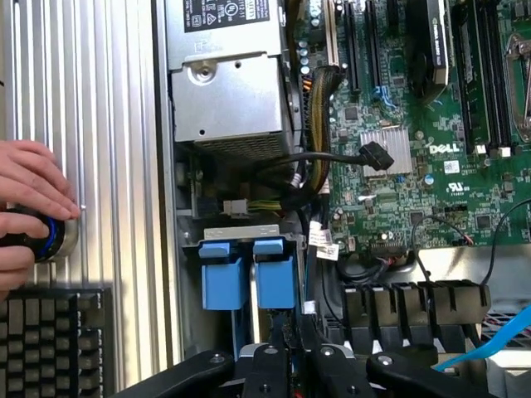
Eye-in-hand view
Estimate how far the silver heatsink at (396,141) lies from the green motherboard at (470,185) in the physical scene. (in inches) about 3 inches
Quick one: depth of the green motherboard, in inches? about 12 inches
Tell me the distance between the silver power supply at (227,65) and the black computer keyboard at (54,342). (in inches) about 13 inches
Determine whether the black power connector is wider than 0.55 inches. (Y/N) Y
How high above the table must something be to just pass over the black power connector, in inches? about 4 inches
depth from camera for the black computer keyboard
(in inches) about 13 inches
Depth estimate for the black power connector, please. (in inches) about 10 inches
